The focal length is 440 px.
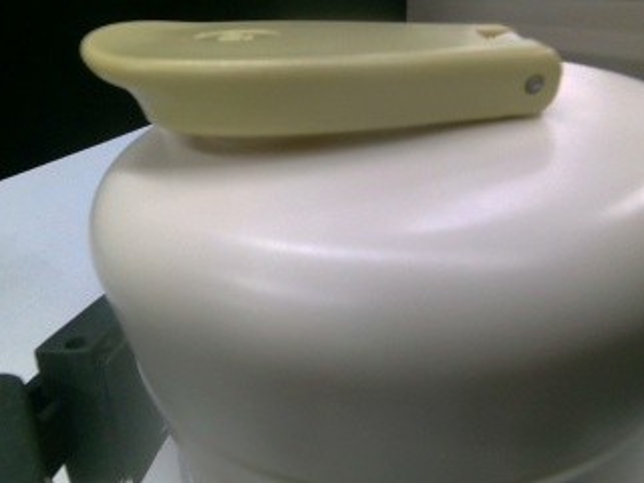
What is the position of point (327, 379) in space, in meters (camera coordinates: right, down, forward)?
(0.001, 0.014, 0.044)

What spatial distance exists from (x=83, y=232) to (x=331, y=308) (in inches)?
10.89

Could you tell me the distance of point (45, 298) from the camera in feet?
0.75

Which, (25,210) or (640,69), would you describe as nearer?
(25,210)

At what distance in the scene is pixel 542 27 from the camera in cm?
112.4

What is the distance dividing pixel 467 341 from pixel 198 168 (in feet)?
0.12

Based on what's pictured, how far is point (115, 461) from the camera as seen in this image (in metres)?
0.07

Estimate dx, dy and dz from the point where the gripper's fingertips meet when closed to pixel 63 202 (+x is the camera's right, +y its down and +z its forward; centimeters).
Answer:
(-19.5, -3.3, 20.4)

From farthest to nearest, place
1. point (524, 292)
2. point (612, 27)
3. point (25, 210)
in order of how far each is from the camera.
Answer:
1. point (612, 27)
2. point (25, 210)
3. point (524, 292)

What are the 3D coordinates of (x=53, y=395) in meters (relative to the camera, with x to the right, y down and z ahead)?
(-0.037, 0.021, 0.064)

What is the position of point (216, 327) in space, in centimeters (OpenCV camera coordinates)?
(-1.1, 0.9, 4.5)

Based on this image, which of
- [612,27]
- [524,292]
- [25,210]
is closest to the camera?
[524,292]

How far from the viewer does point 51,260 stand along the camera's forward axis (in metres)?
0.26

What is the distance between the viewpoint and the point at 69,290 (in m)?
0.23

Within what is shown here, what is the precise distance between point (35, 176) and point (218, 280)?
1.260 feet

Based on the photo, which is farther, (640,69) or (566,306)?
(640,69)

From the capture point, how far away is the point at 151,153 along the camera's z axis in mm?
58

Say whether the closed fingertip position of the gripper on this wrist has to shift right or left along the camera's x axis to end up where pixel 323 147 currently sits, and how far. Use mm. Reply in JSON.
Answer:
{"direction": "left", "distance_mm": 18}

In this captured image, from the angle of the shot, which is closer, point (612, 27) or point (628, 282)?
point (628, 282)

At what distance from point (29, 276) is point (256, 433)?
0.805 feet

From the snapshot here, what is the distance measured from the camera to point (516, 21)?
1155mm

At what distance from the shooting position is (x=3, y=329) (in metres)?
0.21

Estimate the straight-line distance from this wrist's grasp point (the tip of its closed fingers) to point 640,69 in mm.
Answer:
1307

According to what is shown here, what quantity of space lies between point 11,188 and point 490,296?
397 millimetres

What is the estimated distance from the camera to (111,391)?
65mm

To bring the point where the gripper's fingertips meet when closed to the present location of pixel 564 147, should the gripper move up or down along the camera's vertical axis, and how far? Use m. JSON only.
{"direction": "up", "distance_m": 0.018}
